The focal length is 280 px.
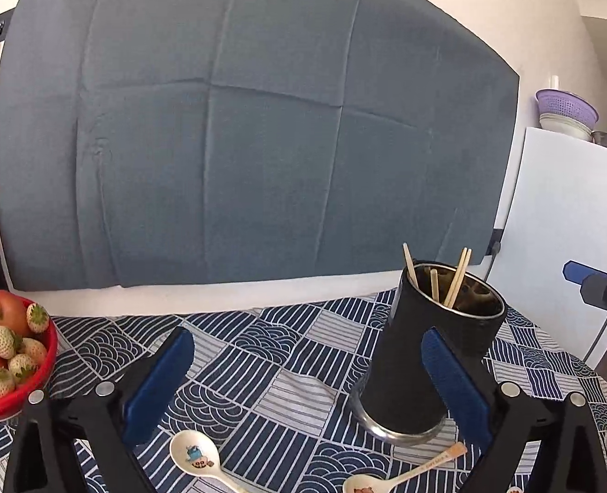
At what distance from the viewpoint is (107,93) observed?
27.1cm

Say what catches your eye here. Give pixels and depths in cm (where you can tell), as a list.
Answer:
- yellow handle [234,482]: 16.5 cm
- black cup [401,360]: 21.6 cm
- white fridge [574,236]
- orange handle [454,452]: 20.1 cm

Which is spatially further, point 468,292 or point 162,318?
point 162,318

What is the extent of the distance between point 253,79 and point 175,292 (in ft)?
1.115

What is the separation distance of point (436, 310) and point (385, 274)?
16.27 inches

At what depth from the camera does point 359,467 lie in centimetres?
19.8

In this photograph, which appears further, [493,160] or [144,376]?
[493,160]

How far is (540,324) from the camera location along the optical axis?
60.5 centimetres

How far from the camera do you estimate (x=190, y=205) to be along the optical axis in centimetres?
38.3

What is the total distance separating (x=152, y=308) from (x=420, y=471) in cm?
39.2

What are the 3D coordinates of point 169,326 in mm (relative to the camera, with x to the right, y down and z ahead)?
(-178, 106, 335)

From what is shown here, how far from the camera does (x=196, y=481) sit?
0.528 ft

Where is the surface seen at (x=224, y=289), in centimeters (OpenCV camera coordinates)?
(-12.9, 7.1, 44.6)

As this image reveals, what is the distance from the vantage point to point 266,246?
0.461m

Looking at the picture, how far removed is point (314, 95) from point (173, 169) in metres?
0.233

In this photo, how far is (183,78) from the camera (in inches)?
12.09

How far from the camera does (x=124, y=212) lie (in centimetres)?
34.7

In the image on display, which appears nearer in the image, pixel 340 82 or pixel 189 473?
pixel 189 473
